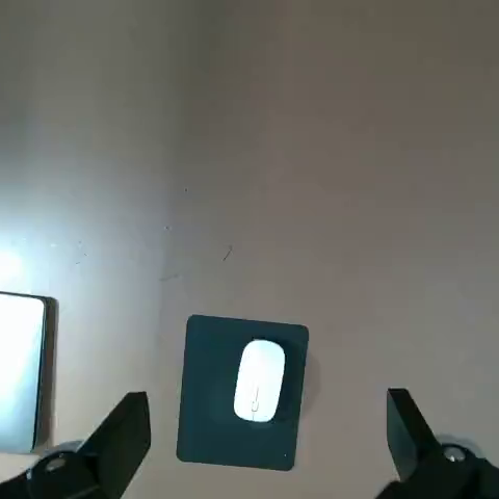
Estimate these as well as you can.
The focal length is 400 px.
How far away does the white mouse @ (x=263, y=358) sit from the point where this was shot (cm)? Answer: The depth is 51.7 centimetres.
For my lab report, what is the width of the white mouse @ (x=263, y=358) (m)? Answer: I'd estimate 0.056 metres.
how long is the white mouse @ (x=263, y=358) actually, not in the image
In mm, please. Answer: I make the white mouse @ (x=263, y=358) about 106 millimetres.
